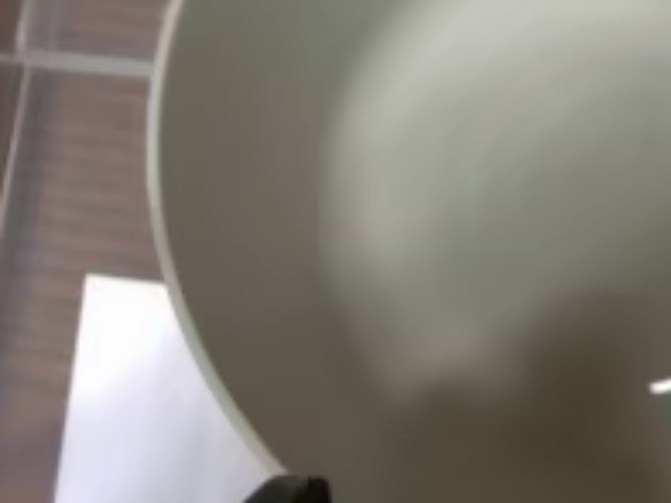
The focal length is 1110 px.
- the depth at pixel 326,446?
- About 16.2 centimetres
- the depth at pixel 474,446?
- About 19.0 centimetres
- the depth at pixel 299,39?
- About 17.7 centimetres
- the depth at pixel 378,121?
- About 19.6 centimetres
